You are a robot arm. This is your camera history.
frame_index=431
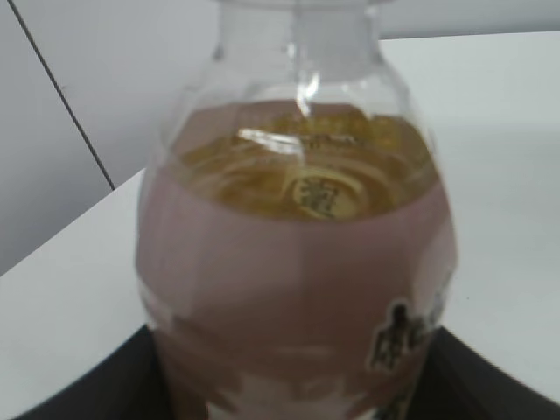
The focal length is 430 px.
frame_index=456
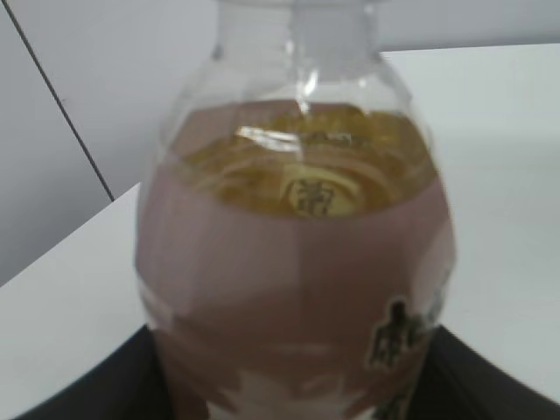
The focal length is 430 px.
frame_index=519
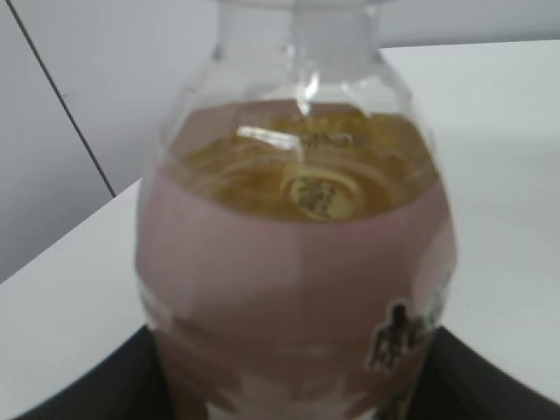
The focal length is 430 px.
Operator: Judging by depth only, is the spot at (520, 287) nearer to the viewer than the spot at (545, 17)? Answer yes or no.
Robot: yes
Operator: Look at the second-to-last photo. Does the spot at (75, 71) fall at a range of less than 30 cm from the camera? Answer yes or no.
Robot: no
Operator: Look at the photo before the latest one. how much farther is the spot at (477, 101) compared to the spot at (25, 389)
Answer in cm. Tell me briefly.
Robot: Roughly 18.4 cm farther from the camera.
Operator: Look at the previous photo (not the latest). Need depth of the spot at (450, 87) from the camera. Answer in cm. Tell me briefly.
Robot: 49.8 cm from the camera.
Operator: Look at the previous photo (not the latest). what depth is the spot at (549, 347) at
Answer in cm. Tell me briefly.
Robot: Around 22.3 cm.
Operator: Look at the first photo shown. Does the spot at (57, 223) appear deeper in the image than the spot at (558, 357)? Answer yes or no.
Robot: yes
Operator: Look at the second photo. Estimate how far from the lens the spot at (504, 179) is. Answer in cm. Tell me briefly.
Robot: It's 34.2 cm away.
